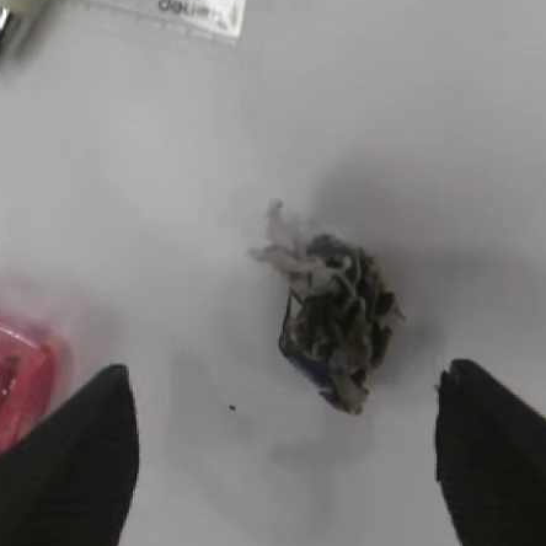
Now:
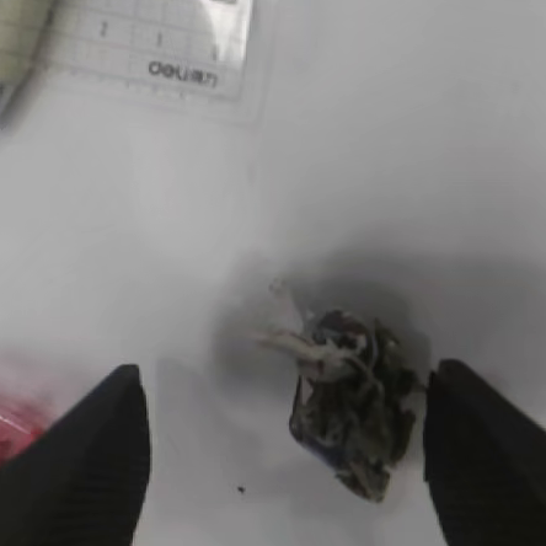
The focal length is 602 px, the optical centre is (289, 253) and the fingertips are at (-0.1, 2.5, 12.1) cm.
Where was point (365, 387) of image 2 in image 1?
[349, 302]
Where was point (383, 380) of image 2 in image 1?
[365, 297]
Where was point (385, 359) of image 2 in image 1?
[367, 280]
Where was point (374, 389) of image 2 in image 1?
[357, 304]
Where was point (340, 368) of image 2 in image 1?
[327, 282]
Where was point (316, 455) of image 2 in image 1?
[302, 372]
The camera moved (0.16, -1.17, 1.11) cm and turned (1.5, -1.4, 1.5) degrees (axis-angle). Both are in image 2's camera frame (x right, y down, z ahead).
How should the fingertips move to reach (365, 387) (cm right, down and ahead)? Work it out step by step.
In image 1: (349, 302)
Lens distortion: small
Without the rotation = (349, 302) rotated by (-1.5, 1.4, -1.5) degrees = (366, 316)
Parallax in y = 316 - 387 = -71 px
Pixels from centre = 316 - 253 = 63 px
Depth = (focal length * move down - pixels from centre * move ahead) / parallax = (602 * (-1.17) - 63 * 1.11) / (-71) = (-704.34 - 69.93) / (-71) = -774.27 / (-71) = 10.9 cm
Right of the camera = (x - centre x) * depth / focal length = (365 - 289) * 10.9 / 602 = 1.4 cm
Down from the camera = (y - centre y) * depth / focal length = (387 - 253) * 10.9 / 602 = 2.4 cm
Offset = (right, down, depth) - fingertips = (1.4, 2.4, 10.9) - (-0.1, 2.5, 12.1) = (1.5, -0.1, -1.2) cm
Is that point where the fingertips would close? yes
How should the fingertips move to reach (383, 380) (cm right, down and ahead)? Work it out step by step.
In image 1: (365, 297)
Lens distortion: small
Without the rotation = (365, 297) rotated by (-1.5, 1.4, -1.5) degrees = (382, 311)
Parallax in y = 311 - 380 = -69 px
Pixels from centre = 311 - 253 = 58 px
Depth = (focal length * move down - pixels from centre * move ahead) / parallax = (602 * (-1.17) - 58 * 1.11) / (-69) = (-704.34 - 64.38) / (-69) = -768.72 / (-69) = 11.1 cm
Right of the camera = (x - centre x) * depth / focal length = (383 - 289) * 11.1 / 602 = 1.7 cm
Down from the camera = (y - centre y) * depth / focal length = (380 - 253) * 11.1 / 602 = 2.3 cm
Offset = (right, down, depth) - fingertips = (1.7, 2.3, 11.1) - (-0.1, 2.5, 12.1) = (1.8, -0.2, -1.0) cm
Is that point where the fingertips would close? yes
